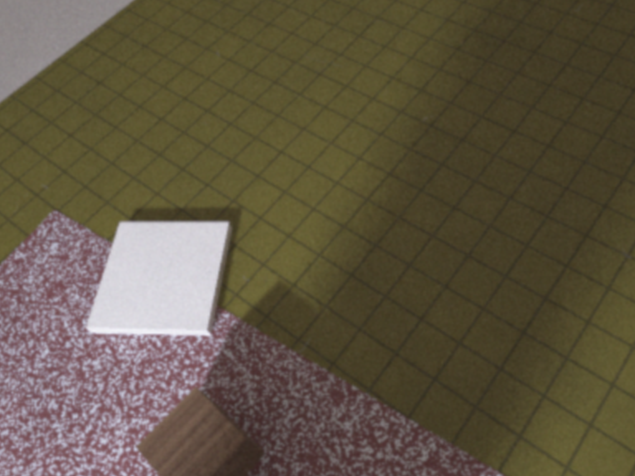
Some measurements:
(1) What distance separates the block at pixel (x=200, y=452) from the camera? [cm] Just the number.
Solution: 22.8
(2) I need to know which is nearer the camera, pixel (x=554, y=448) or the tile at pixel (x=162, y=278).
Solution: pixel (x=554, y=448)
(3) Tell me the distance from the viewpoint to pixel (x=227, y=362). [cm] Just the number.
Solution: 28.5
